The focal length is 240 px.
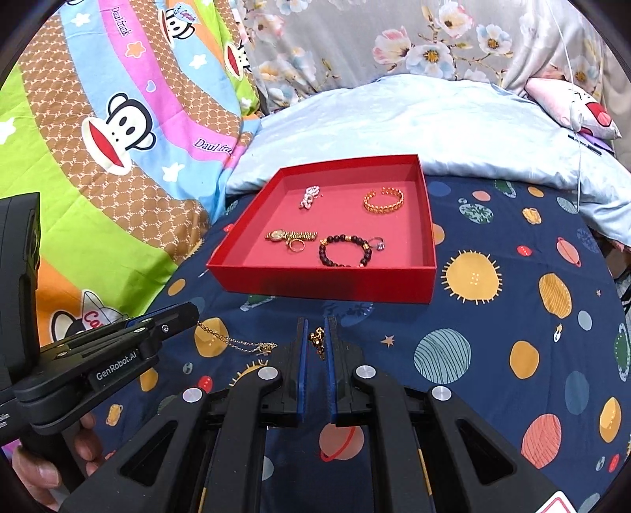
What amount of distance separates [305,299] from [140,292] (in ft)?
0.93

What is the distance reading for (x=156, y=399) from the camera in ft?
0.67

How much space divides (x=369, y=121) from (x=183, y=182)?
18.53 inches

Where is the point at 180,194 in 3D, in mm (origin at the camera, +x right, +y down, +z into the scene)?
(-290, -151, 448)

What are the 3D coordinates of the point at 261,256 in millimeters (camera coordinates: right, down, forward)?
(-75, -12, 325)

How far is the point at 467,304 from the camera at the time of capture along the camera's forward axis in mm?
197

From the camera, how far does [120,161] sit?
35.6 cm

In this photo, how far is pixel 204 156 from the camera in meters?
0.52

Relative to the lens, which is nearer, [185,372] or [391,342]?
[391,342]

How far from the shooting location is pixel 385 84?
806 mm

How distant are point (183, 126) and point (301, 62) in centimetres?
68.7

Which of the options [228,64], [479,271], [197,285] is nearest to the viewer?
[479,271]

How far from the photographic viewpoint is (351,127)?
52.3cm

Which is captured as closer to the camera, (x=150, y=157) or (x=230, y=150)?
(x=150, y=157)

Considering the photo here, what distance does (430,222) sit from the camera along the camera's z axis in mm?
215

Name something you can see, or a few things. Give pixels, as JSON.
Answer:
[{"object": "pink pillow", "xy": [572, 107]}, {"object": "gold chain bracelet", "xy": [316, 340]}]

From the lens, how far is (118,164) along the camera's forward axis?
1.156 ft

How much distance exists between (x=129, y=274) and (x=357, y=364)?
0.38m
